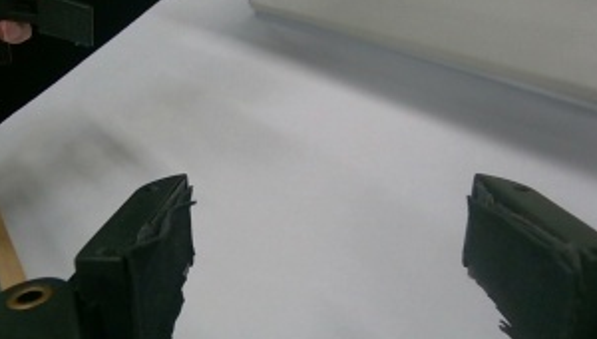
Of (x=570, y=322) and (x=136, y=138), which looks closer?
(x=570, y=322)

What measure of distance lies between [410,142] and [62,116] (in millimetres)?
358

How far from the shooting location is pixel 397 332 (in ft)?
0.65

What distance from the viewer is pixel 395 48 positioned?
312 millimetres

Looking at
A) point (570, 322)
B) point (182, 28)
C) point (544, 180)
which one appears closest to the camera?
point (570, 322)

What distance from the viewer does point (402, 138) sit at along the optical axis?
264mm

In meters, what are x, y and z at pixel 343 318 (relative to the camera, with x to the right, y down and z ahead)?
(0.022, 0.073, 0.211)

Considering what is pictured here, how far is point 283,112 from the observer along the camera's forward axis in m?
0.32

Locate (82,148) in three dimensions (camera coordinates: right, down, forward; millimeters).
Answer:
(-197, -19, 390)

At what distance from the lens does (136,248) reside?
0.07m

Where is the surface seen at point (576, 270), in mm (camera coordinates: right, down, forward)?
(43, 16, 67)

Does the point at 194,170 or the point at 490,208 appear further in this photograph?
the point at 194,170

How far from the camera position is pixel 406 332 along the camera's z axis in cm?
19.6

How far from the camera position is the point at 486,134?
0.24 metres

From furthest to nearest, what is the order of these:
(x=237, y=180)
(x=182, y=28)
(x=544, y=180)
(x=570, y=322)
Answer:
(x=182, y=28) > (x=237, y=180) > (x=544, y=180) > (x=570, y=322)

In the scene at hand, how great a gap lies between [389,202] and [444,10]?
6.01 inches

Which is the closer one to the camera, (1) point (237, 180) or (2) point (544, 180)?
(2) point (544, 180)

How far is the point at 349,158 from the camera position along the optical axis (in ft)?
0.89

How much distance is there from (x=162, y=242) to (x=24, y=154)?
1.396 ft

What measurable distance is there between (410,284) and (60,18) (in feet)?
0.84

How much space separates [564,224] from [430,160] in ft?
0.57

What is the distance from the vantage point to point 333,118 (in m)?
0.30

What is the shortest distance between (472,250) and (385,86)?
0.22 metres
